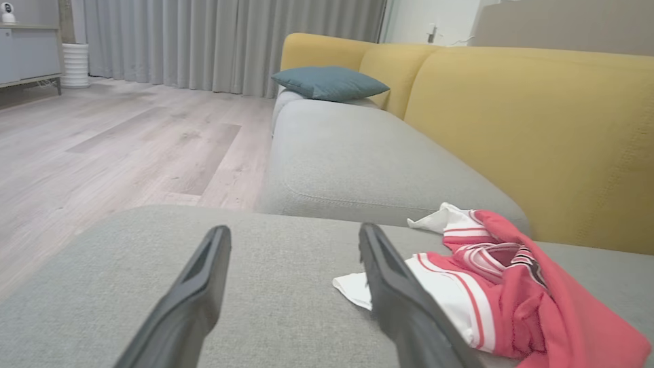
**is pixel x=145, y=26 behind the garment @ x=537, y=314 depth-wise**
Yes

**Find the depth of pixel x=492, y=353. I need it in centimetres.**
27.4 cm

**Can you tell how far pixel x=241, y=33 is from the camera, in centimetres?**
344.5 cm

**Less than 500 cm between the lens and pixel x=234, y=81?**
Yes

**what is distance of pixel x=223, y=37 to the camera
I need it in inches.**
135.2 in

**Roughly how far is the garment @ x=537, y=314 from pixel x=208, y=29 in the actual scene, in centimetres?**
379.7 cm

